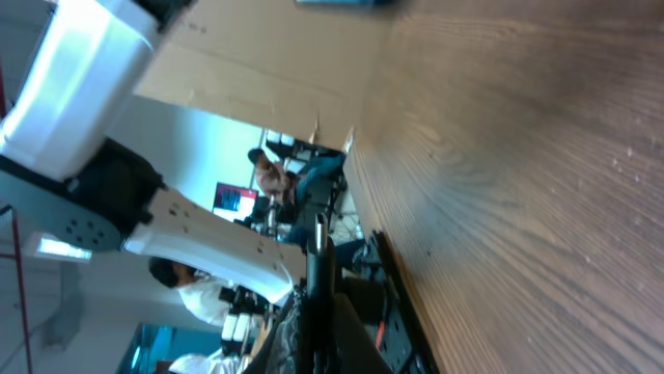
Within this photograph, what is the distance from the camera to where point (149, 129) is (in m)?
3.340

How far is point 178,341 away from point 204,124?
2.761m

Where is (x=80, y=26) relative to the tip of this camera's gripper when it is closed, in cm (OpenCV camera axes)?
(-15.2, -13.2, 10.9)

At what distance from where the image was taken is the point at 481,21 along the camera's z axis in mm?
444

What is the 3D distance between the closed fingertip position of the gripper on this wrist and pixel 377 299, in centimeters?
39.6

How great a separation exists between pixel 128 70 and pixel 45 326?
475.6 cm

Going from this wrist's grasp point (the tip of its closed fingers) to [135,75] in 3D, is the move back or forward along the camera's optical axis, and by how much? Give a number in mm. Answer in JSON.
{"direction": "forward", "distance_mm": 134}

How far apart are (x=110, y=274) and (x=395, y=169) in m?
4.321

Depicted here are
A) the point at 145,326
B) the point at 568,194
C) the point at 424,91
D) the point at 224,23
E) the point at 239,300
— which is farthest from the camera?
the point at 145,326

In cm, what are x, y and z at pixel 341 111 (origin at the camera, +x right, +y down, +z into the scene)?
(3.5, -20.0, 91.8)

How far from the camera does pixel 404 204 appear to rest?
1.797 ft

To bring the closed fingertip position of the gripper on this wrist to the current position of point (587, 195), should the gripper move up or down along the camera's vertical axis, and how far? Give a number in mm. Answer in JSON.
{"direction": "up", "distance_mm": 27}

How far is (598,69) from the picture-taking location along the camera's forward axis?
0.884 feet

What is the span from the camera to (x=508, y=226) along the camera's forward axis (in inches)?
12.70

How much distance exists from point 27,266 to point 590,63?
14.823 ft

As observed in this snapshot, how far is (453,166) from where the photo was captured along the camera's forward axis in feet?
1.431

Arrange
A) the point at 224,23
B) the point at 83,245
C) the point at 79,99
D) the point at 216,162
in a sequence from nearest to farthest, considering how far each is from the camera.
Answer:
the point at 79,99
the point at 83,245
the point at 224,23
the point at 216,162

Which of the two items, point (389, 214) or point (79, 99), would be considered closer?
point (79, 99)

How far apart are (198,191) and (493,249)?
3534 mm

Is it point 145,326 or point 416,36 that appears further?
point 145,326

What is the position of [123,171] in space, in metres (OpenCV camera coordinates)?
(-0.187, -0.012, 0.304)

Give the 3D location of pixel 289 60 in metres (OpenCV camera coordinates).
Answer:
(-0.100, -0.317, 0.856)

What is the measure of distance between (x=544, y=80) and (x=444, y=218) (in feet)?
0.621

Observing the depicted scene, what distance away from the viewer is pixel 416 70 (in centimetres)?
62.1

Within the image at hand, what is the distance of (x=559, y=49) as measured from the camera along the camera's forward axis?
31.0cm

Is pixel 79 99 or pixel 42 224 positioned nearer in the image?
pixel 79 99

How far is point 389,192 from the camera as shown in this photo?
0.613 meters
